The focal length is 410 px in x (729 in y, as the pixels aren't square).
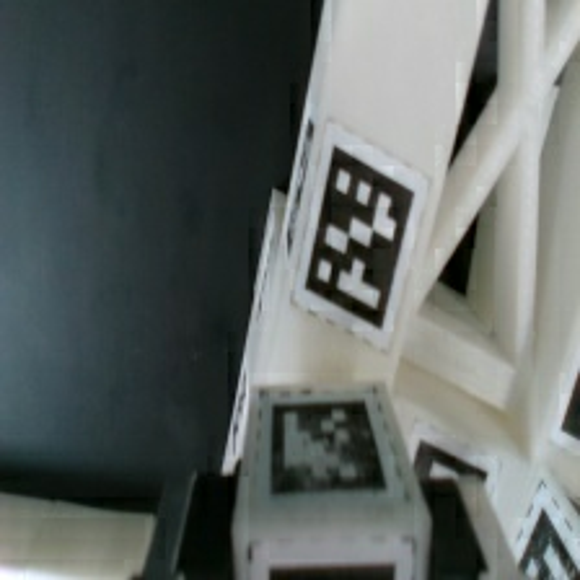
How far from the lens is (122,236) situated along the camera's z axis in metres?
0.191

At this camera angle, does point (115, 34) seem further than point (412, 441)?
Yes

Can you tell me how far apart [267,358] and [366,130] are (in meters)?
0.037

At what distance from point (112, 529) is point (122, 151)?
105 millimetres

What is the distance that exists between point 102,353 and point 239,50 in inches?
4.17

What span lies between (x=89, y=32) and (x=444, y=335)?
15.9cm

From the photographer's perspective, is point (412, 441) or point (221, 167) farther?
point (221, 167)

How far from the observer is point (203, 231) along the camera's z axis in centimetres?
19.2

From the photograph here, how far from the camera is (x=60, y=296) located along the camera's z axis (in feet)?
0.639

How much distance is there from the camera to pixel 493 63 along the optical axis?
0.605 feet

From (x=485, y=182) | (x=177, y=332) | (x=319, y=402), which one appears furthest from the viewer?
(x=177, y=332)

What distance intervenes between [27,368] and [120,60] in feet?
0.321

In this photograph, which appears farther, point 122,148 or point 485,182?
point 122,148

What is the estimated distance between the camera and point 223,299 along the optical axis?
0.198 meters

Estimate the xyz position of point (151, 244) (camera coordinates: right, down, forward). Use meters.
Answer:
(-0.067, -0.011, 0.192)

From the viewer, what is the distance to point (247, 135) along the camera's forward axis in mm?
185

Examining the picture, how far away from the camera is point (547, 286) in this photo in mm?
111

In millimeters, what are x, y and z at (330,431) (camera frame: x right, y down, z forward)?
(6, 15, 74)

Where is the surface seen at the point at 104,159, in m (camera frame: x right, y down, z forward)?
(-0.085, -0.032, 0.185)

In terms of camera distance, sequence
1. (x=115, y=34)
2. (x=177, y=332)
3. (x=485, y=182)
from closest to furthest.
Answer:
(x=485, y=182)
(x=115, y=34)
(x=177, y=332)

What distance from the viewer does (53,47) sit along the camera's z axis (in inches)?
6.91

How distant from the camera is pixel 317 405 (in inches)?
3.11

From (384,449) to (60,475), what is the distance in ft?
0.653
